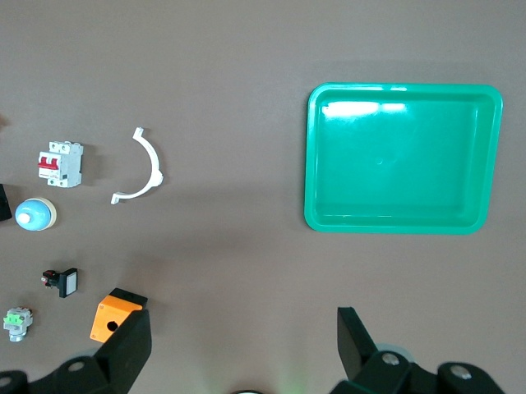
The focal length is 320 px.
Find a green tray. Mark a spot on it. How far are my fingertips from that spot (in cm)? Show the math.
Where the fingertips would meet: at (244, 313), depth ≈ 16.4 cm
Green tray: at (403, 156), depth ≈ 58.3 cm
Forward = object depth - fingertip depth = 58.3 - 16.4 = 41.9 cm
Right of the fingertips ≈ 26.6 cm
Down from the fingertips ≈ -13.7 cm
Straight-line distance = √(forward² + right² + down²) = √(41.9² + 26.6² + (-13.7)²) = 51.5 cm
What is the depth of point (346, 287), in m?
0.636
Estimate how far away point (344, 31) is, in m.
0.546
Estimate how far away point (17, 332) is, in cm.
64.6
